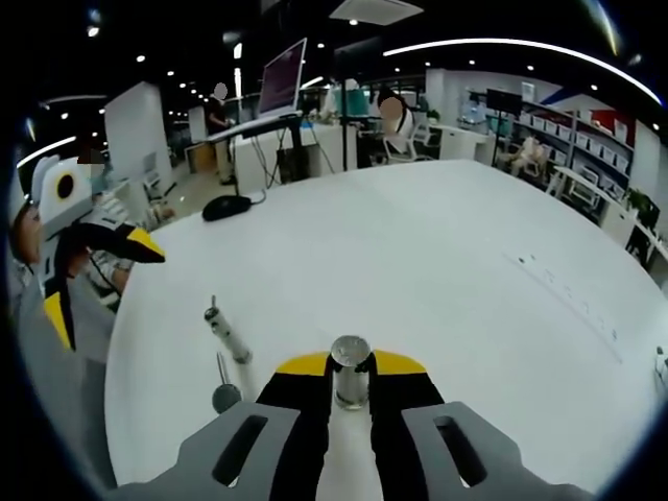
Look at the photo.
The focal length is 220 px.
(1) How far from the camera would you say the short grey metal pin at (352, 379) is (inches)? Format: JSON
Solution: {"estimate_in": 4.2}
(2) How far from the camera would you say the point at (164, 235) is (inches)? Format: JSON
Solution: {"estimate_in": 14.2}
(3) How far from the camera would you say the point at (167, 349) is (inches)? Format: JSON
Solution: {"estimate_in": 6.4}
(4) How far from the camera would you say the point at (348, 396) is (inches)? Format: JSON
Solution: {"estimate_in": 4.8}
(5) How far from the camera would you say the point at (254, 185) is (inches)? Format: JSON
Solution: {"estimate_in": 63.6}
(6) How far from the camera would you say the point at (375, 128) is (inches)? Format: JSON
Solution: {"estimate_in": 85.7}
